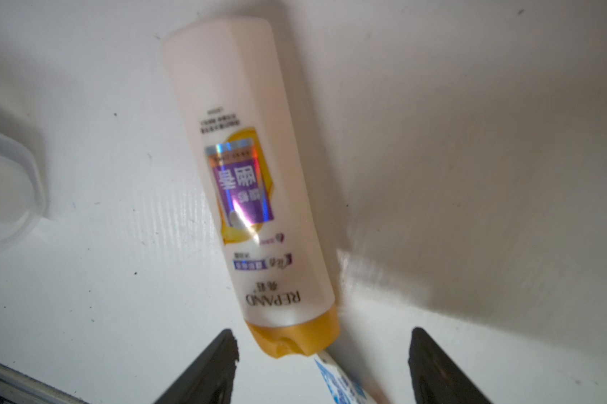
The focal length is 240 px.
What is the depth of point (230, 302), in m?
0.132
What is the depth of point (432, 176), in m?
0.093
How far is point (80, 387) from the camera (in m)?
0.190
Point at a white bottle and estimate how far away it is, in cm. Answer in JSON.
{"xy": [220, 55], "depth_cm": 7.5}
